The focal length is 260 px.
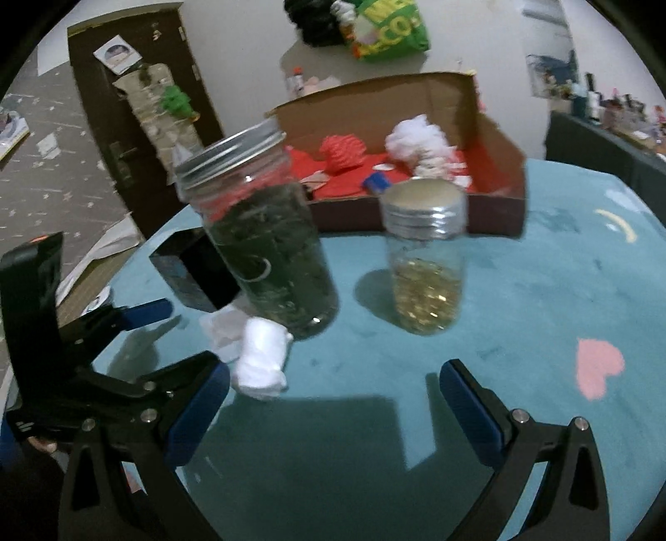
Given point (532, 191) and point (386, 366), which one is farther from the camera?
point (532, 191)

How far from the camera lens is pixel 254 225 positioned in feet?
0.361

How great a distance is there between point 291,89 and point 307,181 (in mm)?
1124

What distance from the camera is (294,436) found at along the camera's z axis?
0.390ft

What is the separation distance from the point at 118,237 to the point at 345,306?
3.875ft

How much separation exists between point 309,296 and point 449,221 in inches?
3.40

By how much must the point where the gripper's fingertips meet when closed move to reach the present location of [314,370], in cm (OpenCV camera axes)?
(-1.3, 1.2, 1.8)

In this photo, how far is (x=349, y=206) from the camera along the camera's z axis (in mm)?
208

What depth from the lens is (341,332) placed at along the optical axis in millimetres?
162

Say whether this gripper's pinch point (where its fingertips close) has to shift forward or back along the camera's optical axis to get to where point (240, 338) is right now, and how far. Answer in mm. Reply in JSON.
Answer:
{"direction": "forward", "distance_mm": 37}

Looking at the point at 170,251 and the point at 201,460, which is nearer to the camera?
the point at 201,460

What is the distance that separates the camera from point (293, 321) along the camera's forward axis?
0.152m

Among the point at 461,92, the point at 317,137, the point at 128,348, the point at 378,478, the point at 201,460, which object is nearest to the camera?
the point at 378,478

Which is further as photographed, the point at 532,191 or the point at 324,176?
the point at 324,176

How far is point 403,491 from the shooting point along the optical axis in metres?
0.085

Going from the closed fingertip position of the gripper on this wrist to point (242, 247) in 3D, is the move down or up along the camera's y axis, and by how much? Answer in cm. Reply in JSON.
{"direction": "up", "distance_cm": 5.6}

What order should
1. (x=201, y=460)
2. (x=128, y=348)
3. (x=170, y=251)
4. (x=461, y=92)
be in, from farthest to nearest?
(x=461, y=92) > (x=128, y=348) > (x=170, y=251) > (x=201, y=460)

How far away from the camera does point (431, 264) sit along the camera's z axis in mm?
112

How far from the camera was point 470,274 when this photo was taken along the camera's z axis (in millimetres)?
165

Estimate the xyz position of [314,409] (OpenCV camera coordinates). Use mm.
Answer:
(-10, 66, 128)

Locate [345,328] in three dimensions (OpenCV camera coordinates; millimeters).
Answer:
(8, 26, 164)

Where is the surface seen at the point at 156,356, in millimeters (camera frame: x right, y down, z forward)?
(-166, 63, 192)

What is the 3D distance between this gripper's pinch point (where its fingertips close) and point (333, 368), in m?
0.018

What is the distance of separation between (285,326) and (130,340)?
0.220 metres

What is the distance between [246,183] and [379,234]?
153mm

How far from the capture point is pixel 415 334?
5.73 inches

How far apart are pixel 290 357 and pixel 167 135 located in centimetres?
142.1
